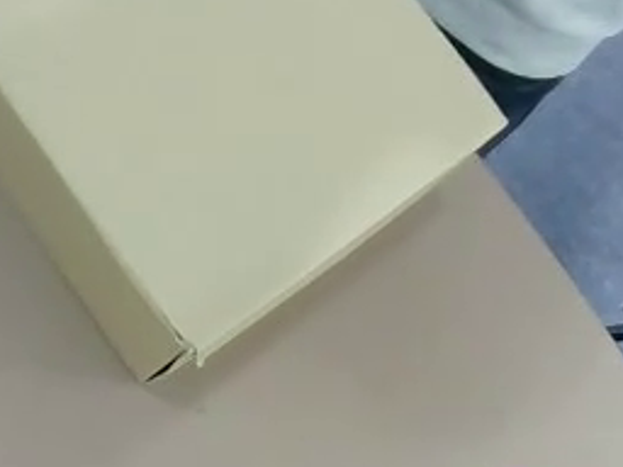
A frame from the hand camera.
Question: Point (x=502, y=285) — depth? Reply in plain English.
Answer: Point (x=502, y=285) appears at a camera distance of 57.6 cm.

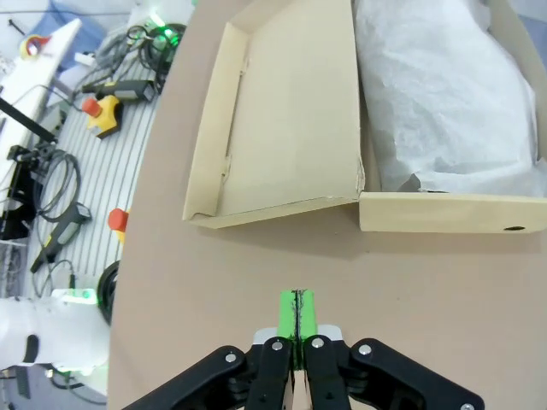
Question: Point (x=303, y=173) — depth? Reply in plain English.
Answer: Point (x=303, y=173) appears at a camera distance of 29.1 cm.

